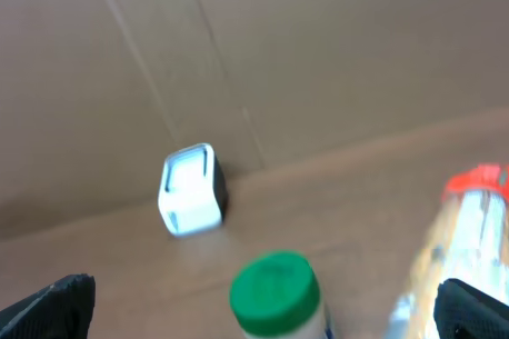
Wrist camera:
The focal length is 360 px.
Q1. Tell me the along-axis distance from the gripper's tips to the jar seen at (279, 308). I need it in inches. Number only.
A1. 4.1

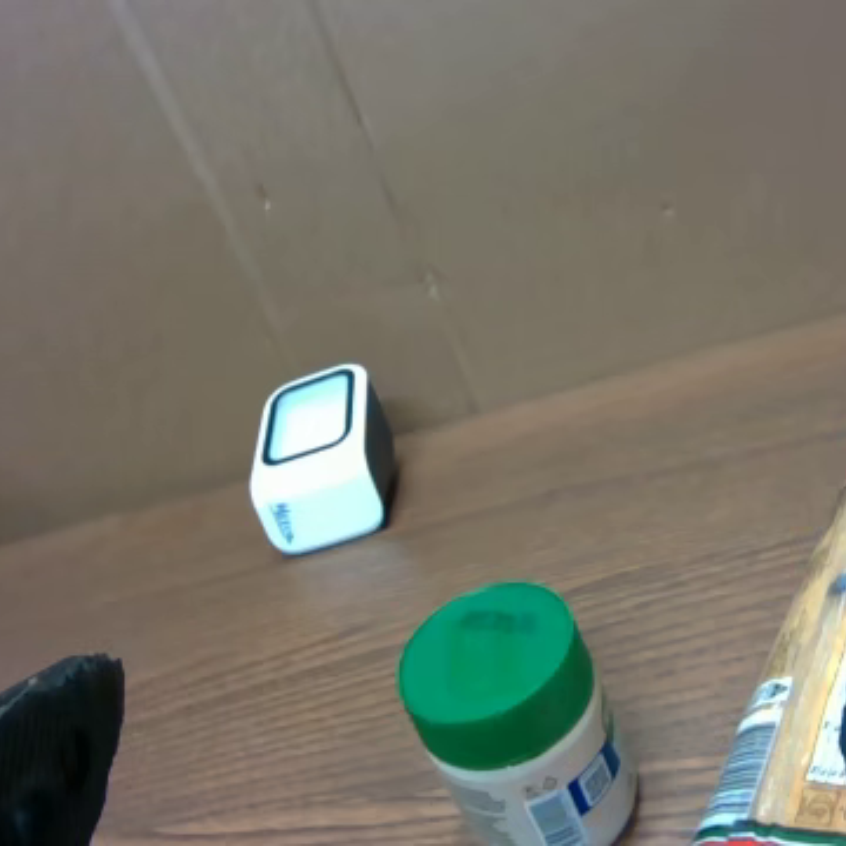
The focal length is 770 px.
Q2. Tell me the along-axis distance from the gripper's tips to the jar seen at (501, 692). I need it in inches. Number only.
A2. 4.4

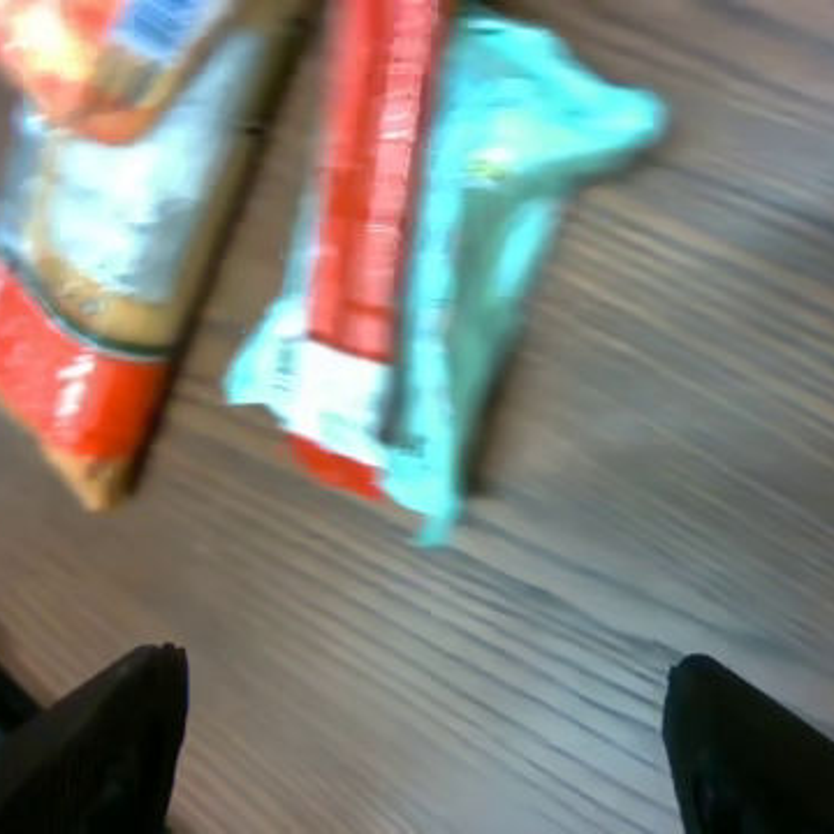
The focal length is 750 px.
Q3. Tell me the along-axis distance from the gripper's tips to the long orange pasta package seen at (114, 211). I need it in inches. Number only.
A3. 5.7

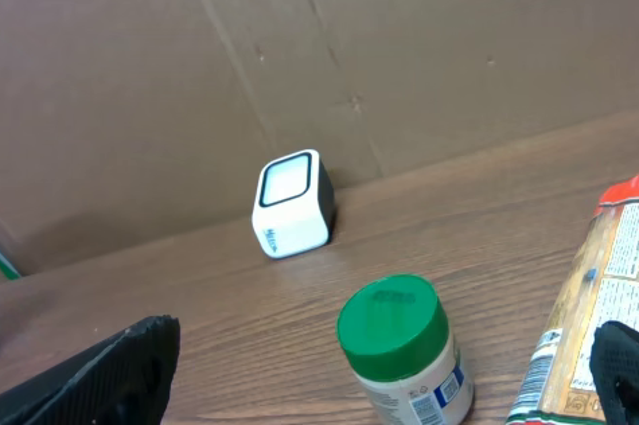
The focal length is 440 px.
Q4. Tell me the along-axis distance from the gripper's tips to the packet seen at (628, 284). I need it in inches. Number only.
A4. 5.5

